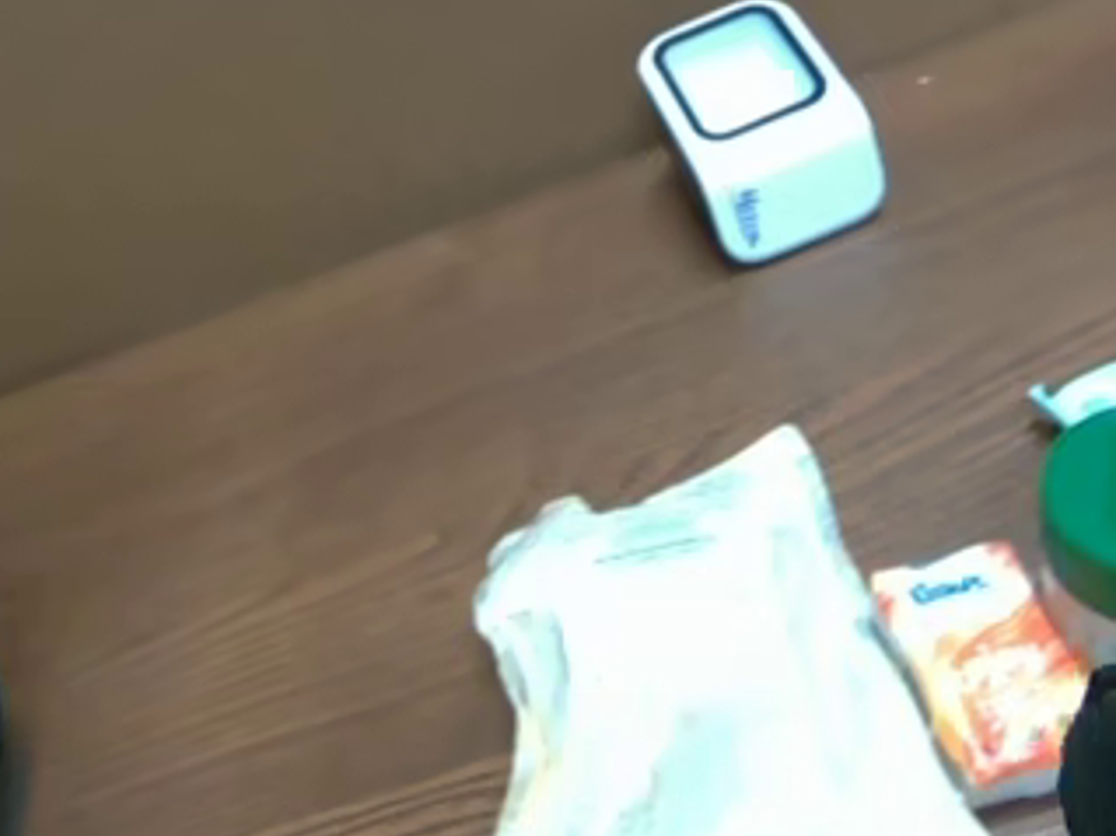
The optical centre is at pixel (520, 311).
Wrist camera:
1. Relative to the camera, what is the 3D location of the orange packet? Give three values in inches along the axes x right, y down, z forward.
5.9, 4.4, 13.9
